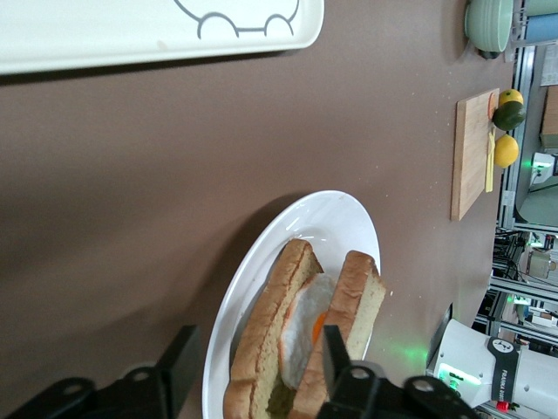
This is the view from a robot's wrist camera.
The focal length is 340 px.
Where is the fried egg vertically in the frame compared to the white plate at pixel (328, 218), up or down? Down.
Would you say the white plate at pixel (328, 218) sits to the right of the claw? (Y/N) Y.
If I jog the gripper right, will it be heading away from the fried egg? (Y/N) N.
